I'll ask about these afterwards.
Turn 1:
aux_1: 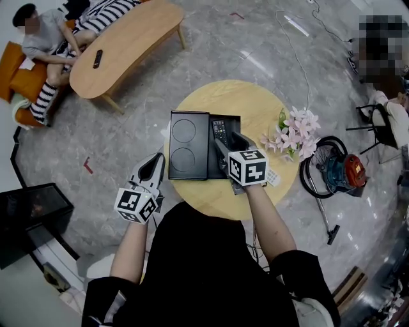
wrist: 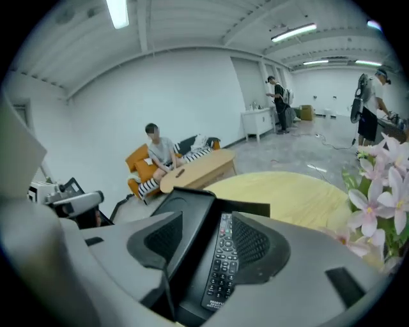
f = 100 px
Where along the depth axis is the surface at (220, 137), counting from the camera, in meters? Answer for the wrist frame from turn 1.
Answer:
2.47 m
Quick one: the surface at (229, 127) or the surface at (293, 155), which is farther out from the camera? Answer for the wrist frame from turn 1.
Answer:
the surface at (229, 127)
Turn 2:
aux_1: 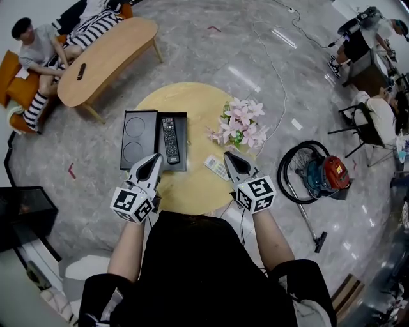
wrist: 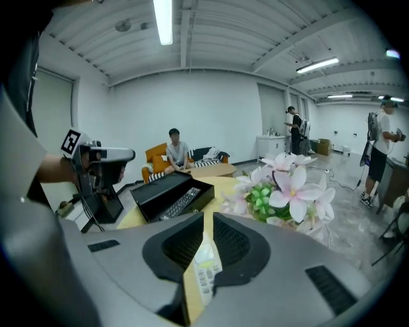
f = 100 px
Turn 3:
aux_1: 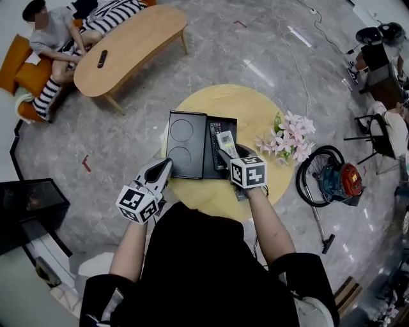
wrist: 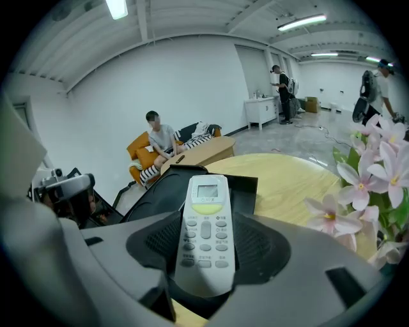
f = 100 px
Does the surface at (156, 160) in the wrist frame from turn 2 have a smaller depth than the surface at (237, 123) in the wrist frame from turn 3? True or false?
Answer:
true
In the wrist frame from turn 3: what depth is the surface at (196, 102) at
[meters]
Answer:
1.92 m
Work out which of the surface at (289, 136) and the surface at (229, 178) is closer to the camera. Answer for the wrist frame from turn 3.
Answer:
the surface at (229, 178)
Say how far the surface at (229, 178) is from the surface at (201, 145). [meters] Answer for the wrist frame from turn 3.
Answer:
1.19 m
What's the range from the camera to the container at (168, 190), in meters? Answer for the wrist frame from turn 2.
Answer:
0.34 m
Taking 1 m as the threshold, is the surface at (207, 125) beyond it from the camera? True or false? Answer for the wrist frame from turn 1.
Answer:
true
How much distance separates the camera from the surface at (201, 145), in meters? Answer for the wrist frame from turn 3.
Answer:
1.35 m
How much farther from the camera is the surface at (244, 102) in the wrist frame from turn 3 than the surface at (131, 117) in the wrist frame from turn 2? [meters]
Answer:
0.45 m
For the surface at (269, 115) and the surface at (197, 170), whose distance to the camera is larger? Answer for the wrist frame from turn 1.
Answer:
the surface at (269, 115)
